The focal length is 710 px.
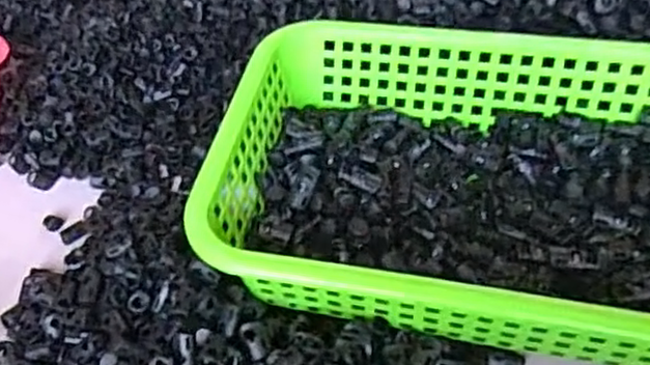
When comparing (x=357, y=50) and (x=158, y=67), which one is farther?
(x=158, y=67)

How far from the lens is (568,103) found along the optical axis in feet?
1.629

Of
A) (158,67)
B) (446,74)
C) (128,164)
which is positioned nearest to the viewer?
(446,74)

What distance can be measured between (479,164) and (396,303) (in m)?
0.142

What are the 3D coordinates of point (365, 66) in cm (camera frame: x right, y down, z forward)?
(2.8, -8.3, 51.3)

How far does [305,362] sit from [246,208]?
0.112 metres

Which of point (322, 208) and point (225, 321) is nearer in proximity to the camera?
point (225, 321)

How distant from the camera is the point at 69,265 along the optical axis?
1.516ft

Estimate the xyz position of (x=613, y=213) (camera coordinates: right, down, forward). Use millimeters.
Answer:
(172, 18, 454)

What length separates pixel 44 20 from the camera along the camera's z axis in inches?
29.14

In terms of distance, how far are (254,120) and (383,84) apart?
4.32 inches

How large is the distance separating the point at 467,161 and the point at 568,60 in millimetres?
91

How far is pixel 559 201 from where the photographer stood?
463 millimetres

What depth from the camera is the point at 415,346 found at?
397 millimetres

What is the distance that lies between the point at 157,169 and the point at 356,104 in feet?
0.535

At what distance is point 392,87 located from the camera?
1.698 ft

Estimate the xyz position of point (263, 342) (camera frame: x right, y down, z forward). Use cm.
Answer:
(-3.3, 8.6, 38.2)

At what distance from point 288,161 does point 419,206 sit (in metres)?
0.088

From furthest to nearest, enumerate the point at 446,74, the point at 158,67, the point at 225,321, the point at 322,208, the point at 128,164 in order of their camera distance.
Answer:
the point at 158,67, the point at 128,164, the point at 446,74, the point at 322,208, the point at 225,321

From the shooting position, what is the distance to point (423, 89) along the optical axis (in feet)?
1.686

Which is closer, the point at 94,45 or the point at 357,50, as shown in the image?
the point at 357,50

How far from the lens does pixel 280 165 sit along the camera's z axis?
0.459m

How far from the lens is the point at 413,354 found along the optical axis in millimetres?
394
